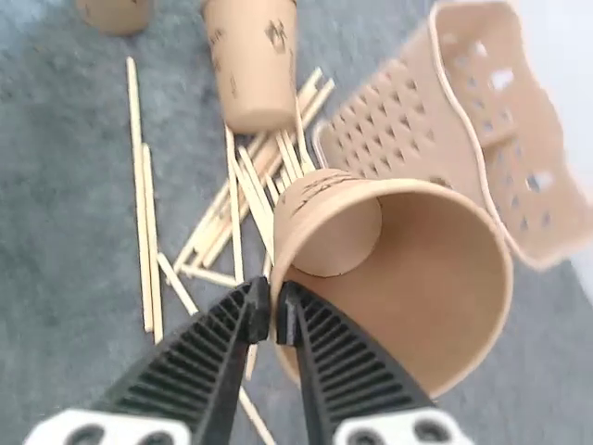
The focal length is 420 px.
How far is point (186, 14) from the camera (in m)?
0.34
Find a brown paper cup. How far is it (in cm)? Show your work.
Pixel: (252, 34)
Edges: (214, 66), (294, 66)
Apparent span = 294 - 214 = 80 px
Physical span ≈ 5.7 cm
Depth = focal length · physical span / apparent span = 420 · 5.7 / 80 = 29.9 cm
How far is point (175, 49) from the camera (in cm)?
32.8
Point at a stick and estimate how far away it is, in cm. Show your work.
Pixel: (132, 76)
Edges: (131, 57), (148, 331)
Apparent span = √((148 - 131)² + (331 - 57)²) = 275 px
Physical span ≈ 19.8 cm
Depth = focal length · physical span / apparent span = 420 · 19.8 / 275 = 30.2 cm
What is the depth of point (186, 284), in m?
0.30
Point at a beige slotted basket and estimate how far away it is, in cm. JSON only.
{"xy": [456, 113], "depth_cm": 22.0}
